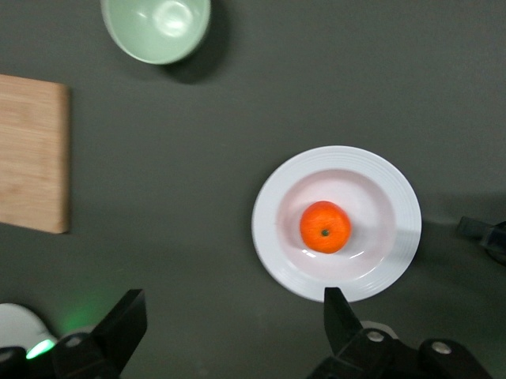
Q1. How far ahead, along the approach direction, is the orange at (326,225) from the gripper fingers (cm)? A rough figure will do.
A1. About 23 cm

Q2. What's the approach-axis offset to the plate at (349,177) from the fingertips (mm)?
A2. About 255 mm

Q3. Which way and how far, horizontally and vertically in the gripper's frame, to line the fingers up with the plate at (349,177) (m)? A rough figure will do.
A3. 0.14 m to the right; 0.06 m up

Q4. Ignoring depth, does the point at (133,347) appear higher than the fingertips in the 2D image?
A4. No

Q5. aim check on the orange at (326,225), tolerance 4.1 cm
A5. No

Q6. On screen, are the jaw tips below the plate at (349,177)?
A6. Yes

